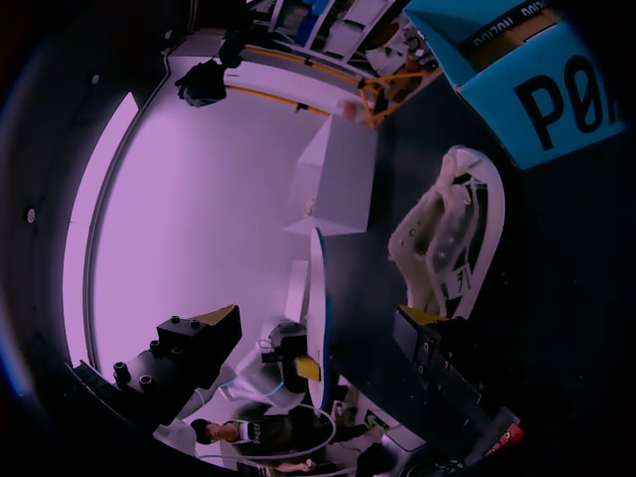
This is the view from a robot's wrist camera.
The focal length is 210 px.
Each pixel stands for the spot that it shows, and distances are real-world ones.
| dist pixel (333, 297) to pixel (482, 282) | 441 millimeters |
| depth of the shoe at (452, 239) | 186 millimeters |
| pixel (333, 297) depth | 591 millimeters |
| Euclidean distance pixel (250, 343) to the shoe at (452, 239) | 1693 millimeters |
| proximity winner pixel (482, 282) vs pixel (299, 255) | pixel (482, 282) |
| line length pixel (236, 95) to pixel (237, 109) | 227 millimeters |
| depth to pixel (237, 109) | 1671 millimeters |
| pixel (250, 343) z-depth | 1472 millimeters |
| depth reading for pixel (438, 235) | 183 millimeters |
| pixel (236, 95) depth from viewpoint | 1683 millimeters |
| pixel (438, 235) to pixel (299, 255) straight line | 1565 millimeters |
